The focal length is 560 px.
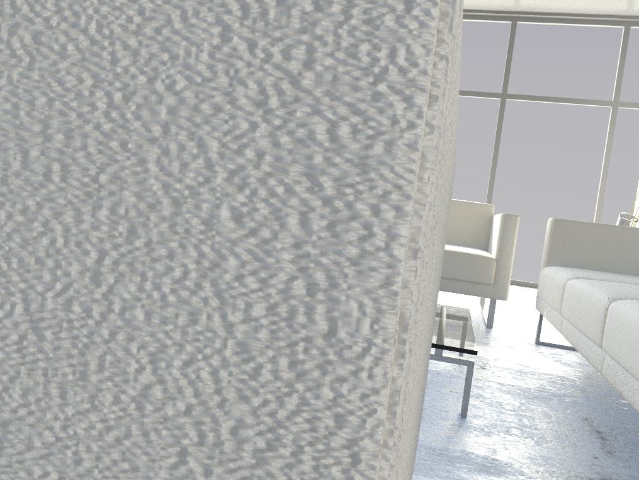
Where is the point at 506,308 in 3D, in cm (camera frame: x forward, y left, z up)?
(366, -123, -45)

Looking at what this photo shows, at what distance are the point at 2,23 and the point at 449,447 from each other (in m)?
1.28

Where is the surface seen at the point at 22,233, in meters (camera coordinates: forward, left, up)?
(0.18, 0.10, 0.00)

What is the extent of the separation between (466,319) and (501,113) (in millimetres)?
3819

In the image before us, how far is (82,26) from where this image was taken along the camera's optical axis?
18cm

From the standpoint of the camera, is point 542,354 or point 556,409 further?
point 542,354

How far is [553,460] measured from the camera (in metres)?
1.28

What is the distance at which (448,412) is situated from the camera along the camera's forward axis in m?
1.50

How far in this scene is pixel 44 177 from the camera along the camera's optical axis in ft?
0.59

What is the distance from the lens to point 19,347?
0.60 feet

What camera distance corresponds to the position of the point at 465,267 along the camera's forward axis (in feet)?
9.36

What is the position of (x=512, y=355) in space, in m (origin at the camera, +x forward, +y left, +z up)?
(2.29, -0.79, -0.47)

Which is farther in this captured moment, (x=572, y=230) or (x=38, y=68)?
(x=572, y=230)

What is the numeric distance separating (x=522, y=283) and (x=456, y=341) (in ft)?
13.1

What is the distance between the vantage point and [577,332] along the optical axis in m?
1.79

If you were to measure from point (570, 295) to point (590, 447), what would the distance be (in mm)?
623

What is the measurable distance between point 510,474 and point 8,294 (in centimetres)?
121

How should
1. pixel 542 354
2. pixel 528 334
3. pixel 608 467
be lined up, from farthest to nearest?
pixel 528 334, pixel 542 354, pixel 608 467

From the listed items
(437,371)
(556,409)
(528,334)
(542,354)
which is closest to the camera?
(556,409)

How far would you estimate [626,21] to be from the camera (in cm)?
495

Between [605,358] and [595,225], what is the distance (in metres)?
1.22

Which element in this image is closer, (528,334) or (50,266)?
(50,266)

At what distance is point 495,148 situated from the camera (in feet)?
17.2
